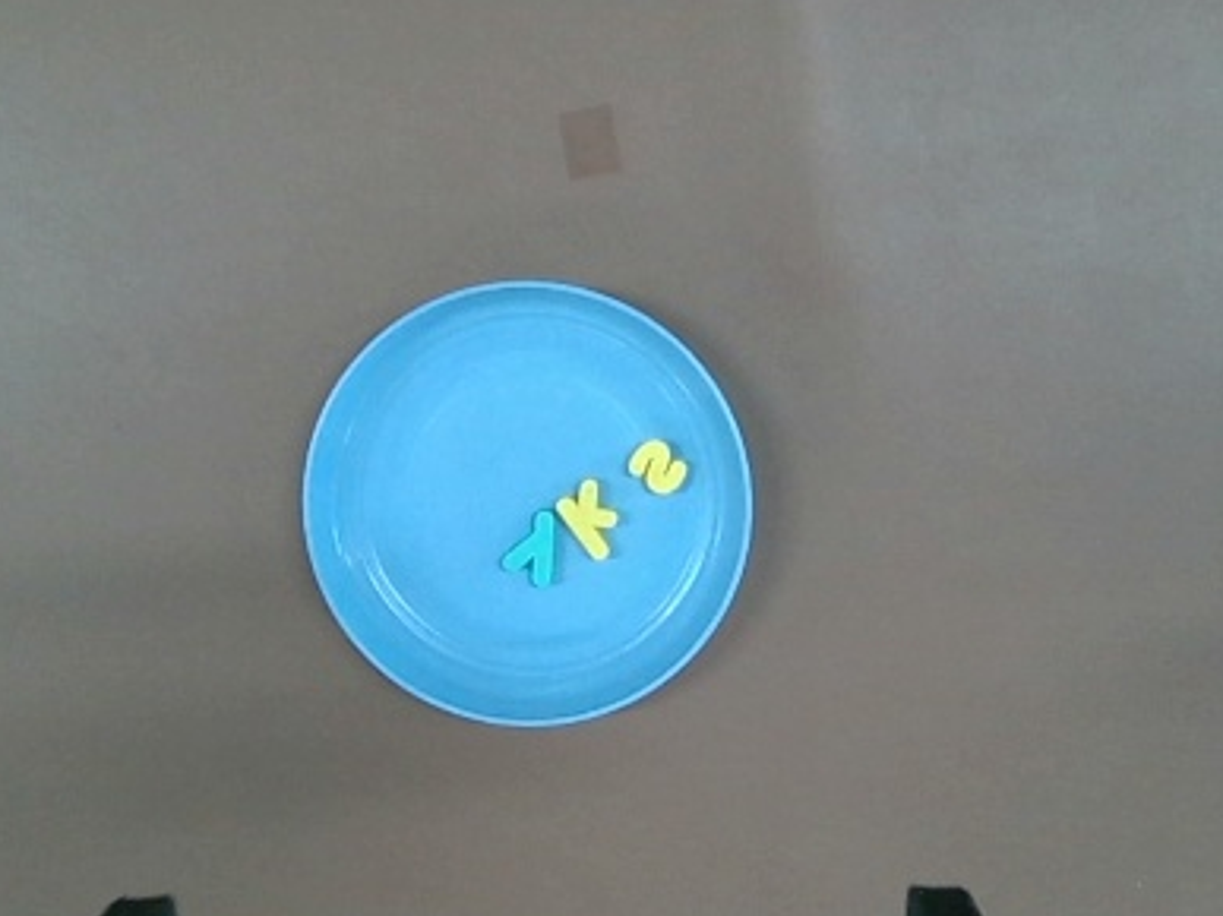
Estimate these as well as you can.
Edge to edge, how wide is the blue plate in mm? 199 mm
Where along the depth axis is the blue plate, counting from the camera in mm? 558 mm
